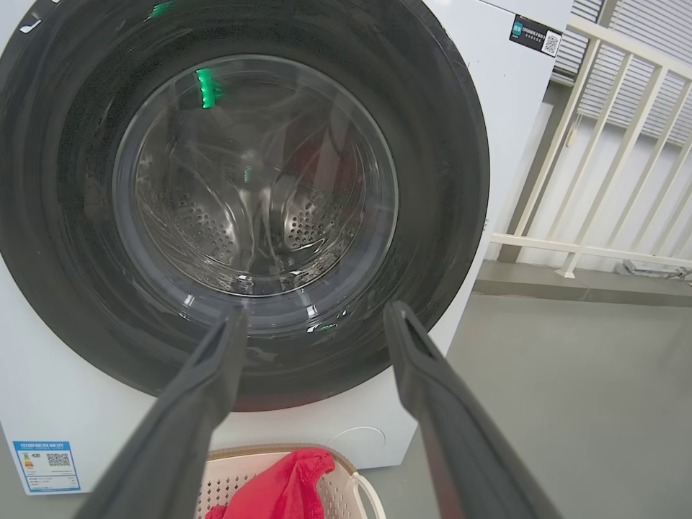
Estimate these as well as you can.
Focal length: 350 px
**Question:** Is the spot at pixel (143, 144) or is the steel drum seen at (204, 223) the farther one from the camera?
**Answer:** The steel drum seen at (204, 223)

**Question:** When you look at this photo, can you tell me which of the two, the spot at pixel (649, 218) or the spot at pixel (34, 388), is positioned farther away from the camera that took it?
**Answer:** The spot at pixel (649, 218)

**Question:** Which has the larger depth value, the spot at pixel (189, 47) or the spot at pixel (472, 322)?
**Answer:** The spot at pixel (472, 322)

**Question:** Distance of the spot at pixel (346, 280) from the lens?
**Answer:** 0.437 m

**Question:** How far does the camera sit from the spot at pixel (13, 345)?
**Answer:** 0.330 m

